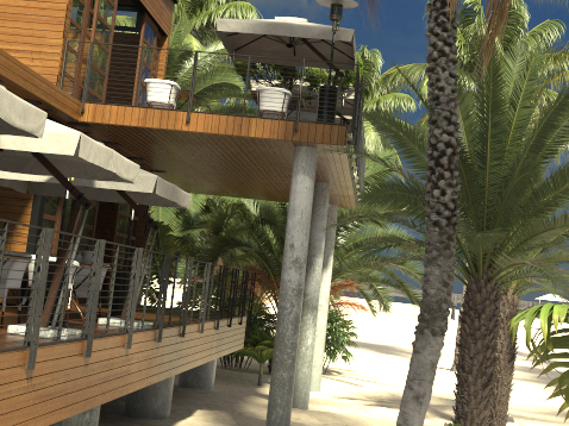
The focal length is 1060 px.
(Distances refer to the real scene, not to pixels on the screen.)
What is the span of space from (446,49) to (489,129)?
165cm

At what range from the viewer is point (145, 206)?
945 inches

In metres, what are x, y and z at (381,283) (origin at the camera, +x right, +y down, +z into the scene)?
(2.85, 2.06, 31.19)

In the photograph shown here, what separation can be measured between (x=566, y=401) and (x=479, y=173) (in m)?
7.49

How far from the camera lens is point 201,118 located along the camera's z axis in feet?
54.4

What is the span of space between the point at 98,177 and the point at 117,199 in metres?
3.43

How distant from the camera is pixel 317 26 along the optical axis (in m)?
17.8

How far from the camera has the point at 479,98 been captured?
1472 cm

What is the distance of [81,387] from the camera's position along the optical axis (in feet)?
34.3

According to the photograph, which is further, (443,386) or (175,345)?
(443,386)

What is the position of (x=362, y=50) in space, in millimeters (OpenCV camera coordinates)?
(4175, -8702, 56050)

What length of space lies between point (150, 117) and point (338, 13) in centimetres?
349

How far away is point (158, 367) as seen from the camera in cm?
1426

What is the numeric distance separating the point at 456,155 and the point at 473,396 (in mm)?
3327

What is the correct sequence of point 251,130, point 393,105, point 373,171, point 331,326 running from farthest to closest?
point 393,105, point 331,326, point 373,171, point 251,130

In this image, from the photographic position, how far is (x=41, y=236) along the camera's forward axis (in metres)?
8.72

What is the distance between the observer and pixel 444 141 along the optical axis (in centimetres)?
1302

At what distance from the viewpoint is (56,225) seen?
58.6 feet

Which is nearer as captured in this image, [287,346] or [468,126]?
[468,126]

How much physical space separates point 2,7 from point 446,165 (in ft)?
26.2

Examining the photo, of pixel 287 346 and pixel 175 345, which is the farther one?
pixel 287 346

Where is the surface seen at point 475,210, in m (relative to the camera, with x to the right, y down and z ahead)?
(2.57, -0.05, 14.21)

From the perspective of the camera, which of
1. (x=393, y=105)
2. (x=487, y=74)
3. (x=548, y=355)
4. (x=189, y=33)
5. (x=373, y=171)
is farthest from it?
(x=393, y=105)
